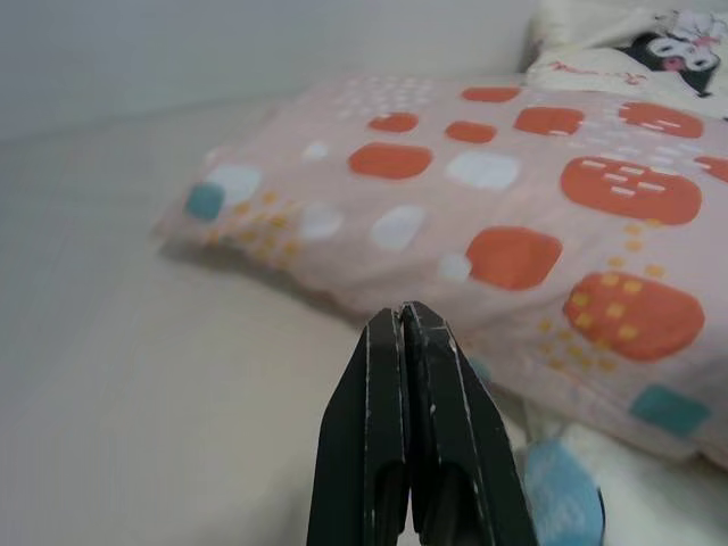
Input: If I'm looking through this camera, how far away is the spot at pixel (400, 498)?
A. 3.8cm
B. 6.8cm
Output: B. 6.8cm
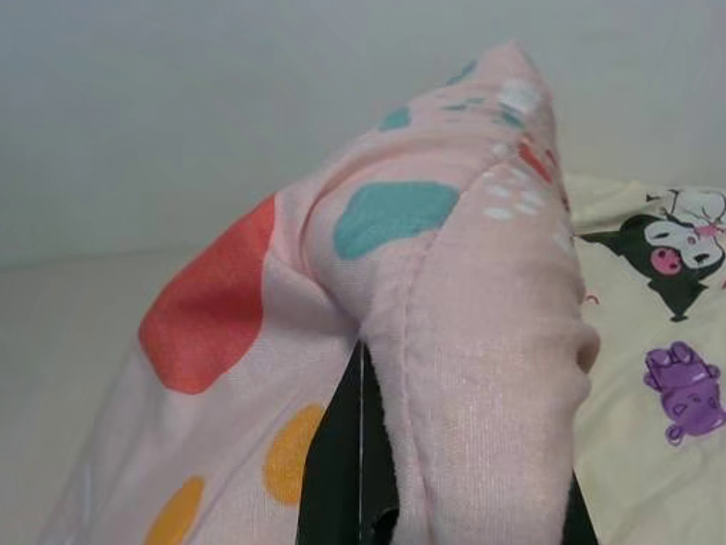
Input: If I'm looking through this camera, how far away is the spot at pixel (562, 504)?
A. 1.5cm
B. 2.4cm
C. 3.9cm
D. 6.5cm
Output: D. 6.5cm
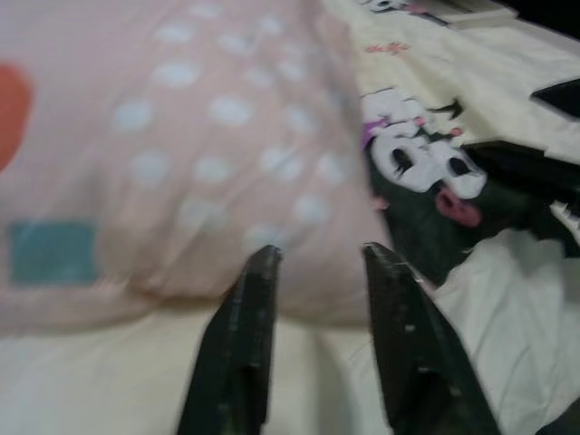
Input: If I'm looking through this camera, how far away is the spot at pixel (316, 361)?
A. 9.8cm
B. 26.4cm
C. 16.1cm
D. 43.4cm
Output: C. 16.1cm
